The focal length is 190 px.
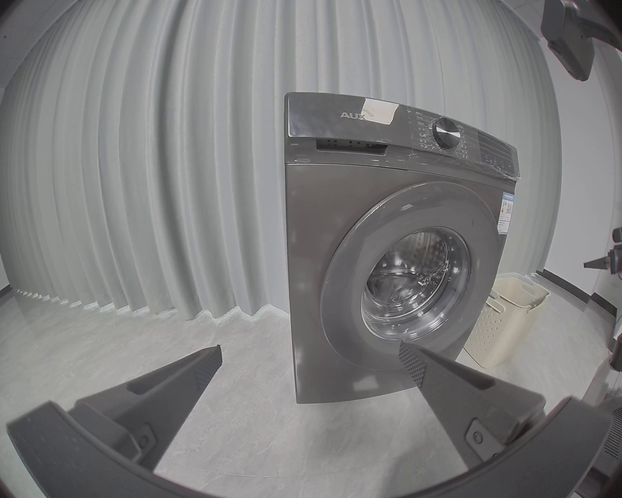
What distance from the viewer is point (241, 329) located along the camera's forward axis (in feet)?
2.91

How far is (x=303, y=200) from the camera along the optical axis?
31.4cm

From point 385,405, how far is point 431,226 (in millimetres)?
617

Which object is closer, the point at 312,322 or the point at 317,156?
the point at 317,156

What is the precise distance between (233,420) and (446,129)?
95.4 cm

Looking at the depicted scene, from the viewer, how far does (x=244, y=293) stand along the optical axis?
93.5 centimetres

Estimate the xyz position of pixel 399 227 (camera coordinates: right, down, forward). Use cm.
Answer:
(17.1, -4.3, 34.7)

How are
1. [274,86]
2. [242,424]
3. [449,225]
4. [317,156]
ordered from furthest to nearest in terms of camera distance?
1. [274,86]
2. [242,424]
3. [449,225]
4. [317,156]

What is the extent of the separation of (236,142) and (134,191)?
1.880 ft

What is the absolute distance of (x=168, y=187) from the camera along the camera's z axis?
721 mm

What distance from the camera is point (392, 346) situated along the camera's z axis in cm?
45.8

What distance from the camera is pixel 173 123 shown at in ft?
2.06

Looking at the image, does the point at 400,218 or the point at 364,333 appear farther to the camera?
the point at 364,333

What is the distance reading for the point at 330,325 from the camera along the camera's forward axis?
376 millimetres

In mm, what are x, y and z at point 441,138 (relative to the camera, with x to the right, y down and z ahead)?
(238, -201, 276)

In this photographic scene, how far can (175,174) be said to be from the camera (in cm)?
71.3

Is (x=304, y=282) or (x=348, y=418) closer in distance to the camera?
(x=304, y=282)

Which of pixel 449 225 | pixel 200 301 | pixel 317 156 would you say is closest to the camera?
pixel 317 156

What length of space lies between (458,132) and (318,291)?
1.389 ft

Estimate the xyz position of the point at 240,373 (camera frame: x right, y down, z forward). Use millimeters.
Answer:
(-279, 499, 643)

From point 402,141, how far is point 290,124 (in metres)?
0.19

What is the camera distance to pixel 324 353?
43.8cm

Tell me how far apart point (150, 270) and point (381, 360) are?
1.14 metres
